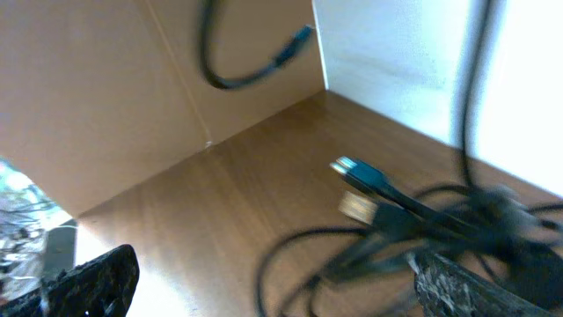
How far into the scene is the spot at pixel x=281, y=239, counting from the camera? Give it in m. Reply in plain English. The range from the camera to the spot at pixel x=281, y=239 is 0.537 m.
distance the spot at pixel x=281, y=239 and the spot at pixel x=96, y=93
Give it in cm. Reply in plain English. The spot at pixel x=281, y=239 and the spot at pixel x=96, y=93 sit about 51.9 cm from each other.
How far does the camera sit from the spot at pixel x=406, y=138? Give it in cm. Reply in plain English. The spot at pixel x=406, y=138 lies at roughly 67.0 cm from the camera.
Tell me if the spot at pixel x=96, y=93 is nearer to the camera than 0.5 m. No.
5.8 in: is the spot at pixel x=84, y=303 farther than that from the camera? No.
